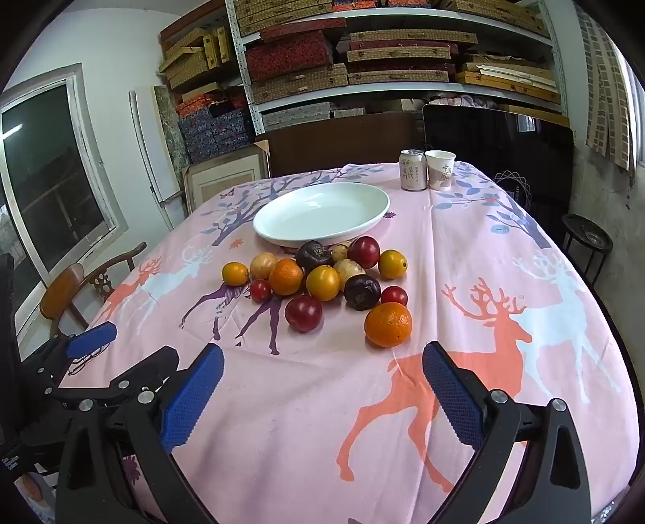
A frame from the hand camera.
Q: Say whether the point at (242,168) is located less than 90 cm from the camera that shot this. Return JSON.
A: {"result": false}
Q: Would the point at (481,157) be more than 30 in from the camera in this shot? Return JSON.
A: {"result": true}
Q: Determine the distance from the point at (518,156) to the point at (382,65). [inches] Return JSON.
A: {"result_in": 33.8}
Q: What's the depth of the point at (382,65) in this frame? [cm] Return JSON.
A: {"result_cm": 93.0}
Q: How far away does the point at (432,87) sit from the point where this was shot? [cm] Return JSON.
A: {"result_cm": 92.0}
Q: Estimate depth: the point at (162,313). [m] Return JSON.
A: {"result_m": 0.329}
